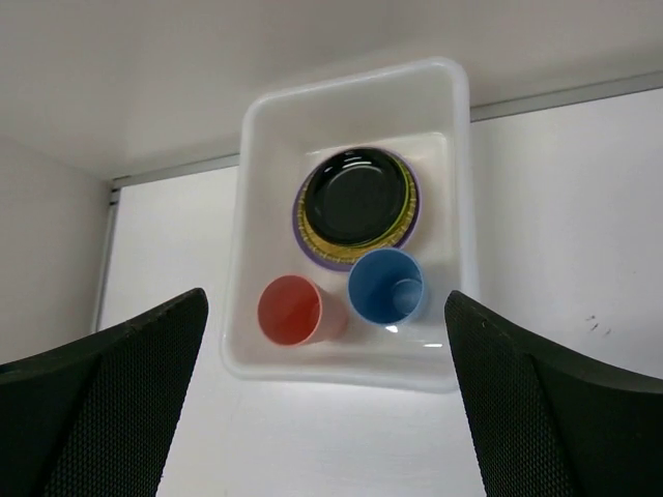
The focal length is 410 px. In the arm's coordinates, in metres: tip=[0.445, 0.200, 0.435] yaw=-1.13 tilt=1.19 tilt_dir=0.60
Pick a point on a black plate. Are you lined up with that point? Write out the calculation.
Black plate: at (355, 192)
Spot straight below the gripper: (458, 345)
Offset right in the picture ≈ -0.121 m
Offset up in the picture ≈ 0.214 m
Picture right, in the arm's axes = (cos(yaw), sin(yaw)) = (cos(-1.13), sin(-1.13)) = (0.427, -0.904)
Picture up, in the arm's axes = (-sin(yaw), cos(yaw)) = (0.904, 0.427)
Move = offset right × picture right + offset up × picture up = -0.121 × (0.427, -0.904) + 0.214 × (0.904, 0.427) = (0.142, 0.201) m
New position = tip + move = (0.445, 0.200) + (0.142, 0.201) = (0.587, 0.401) m
Distance to move = √(0.142² + 0.201²) = 0.246 m
Lined up (within 0.02 m)? 0.246 ≥ 0.02, so no
